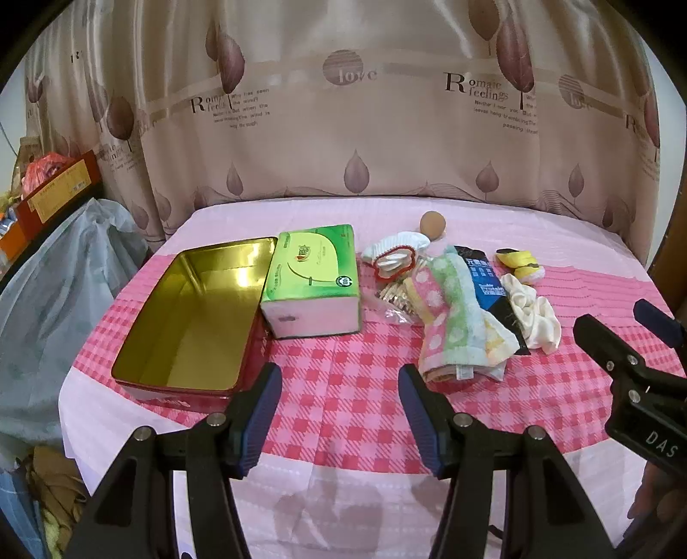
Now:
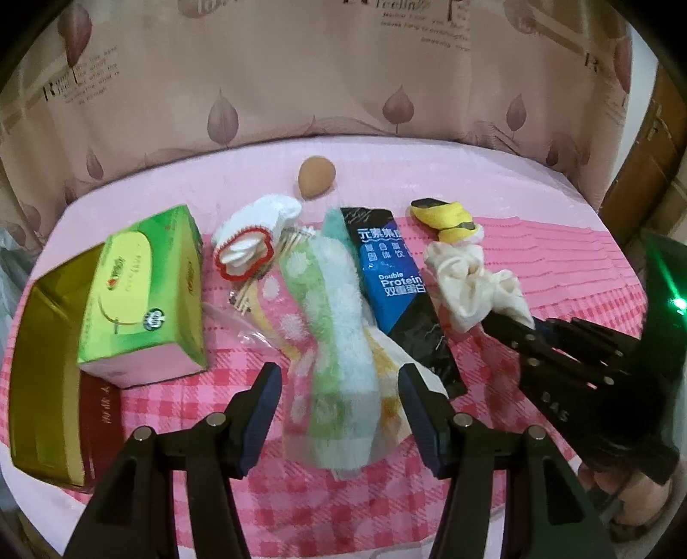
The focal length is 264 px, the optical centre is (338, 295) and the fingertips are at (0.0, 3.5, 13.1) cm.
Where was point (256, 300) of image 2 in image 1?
[411, 284]
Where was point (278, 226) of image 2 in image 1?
[417, 250]
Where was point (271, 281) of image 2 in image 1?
[422, 273]
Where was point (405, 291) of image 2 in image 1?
[494, 293]
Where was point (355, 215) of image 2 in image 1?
[463, 251]
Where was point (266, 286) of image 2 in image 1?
[418, 275]
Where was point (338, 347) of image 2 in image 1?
[465, 302]
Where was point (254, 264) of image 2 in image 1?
[399, 271]
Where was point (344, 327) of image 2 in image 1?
[467, 294]
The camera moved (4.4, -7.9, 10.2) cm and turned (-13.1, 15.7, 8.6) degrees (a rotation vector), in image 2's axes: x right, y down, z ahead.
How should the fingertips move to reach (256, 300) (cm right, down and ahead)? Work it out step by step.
Match in image 1: (411, 284)
Lens distortion: small
Without the rotation = (411, 284) rotated by (13.1, -15.7, -8.6) degrees = (331, 218)
Disparity in y = 218 - 300 = -82 px
Pixels from centre = 218 - 295 = -77 px
Depth = (focal length * move down - pixels from centre * move ahead) / disparity = (264 * (-7.9) - (-77) * 10.2) / (-82) = (-2085.6 - (-785.4)) / (-82) = -1300.2 / (-82) = 15.9 cm
Right of the camera: about -5.1 cm
Down from the camera: about 0.3 cm
From the fingertips = (right, down, depth) - fingertips = (-5.1, 0.3, 15.9) - (0.0, 3.5, 13.1) = (-5.1, -3.2, 2.8) cm
Between the fingers? no
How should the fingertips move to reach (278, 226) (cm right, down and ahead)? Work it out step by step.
Match in image 1: (417, 250)
Lens distortion: too large to triangulate
Depth: about 19.7 cm
Right of the camera: about -4.7 cm
Down from the camera: about -5.4 cm
From the fingertips = (right, down, depth) - fingertips = (-4.7, -5.4, 19.7) - (0.0, 3.5, 13.1) = (-4.7, -8.9, 6.6) cm
Between the fingers? no
